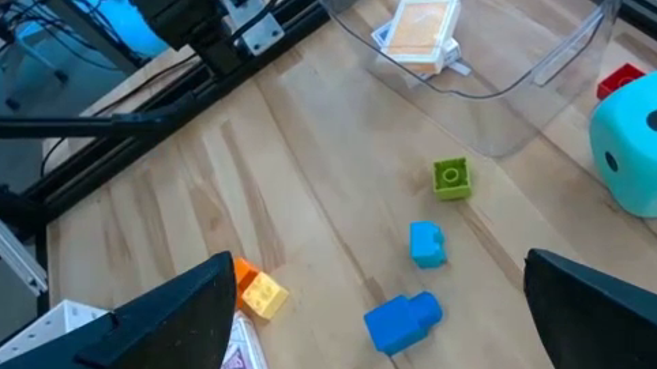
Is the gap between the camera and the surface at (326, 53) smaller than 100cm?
yes
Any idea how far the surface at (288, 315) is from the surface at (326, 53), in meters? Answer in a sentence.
The direct distance between the surface at (288, 315) and the surface at (326, 53) works out to 0.334m.
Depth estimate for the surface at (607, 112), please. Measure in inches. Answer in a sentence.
Measured from the camera, the surface at (607, 112) is 12.2in away.
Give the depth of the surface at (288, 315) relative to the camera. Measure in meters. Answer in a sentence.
From the viewpoint of this photo, the surface at (288, 315) is 0.424m away.
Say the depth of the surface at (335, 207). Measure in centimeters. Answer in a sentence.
The range from the camera to the surface at (335, 207) is 45.9cm.
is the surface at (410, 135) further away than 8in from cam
yes
